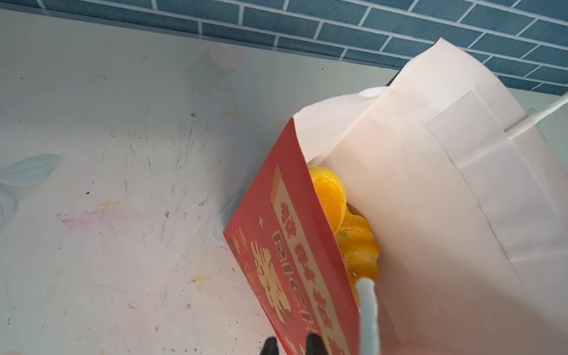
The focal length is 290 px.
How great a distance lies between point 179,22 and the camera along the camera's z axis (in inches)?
17.16

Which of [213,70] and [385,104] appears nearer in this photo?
[385,104]

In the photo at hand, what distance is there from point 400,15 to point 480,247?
0.380m

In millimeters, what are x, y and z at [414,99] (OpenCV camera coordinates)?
(74, -41, 160)

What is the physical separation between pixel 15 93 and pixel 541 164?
525 mm

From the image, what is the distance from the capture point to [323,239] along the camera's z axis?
99 millimetres

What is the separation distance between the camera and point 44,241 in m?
0.321

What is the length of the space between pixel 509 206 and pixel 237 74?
38.6cm

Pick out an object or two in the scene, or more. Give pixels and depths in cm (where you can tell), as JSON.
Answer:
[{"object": "white cord handle", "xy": [368, 345]}, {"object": "red paper bag", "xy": [291, 257], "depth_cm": 13.9}]

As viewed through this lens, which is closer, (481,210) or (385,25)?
(481,210)

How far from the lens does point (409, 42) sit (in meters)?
0.489

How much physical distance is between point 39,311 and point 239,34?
416 millimetres

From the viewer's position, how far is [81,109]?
14.87 inches

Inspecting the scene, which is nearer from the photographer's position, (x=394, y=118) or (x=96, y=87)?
(x=394, y=118)

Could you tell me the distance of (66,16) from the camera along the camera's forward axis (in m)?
0.417

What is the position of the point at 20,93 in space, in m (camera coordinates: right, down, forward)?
(-0.329, -0.099, 0.369)

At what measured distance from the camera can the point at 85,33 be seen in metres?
0.414

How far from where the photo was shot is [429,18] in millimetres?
445
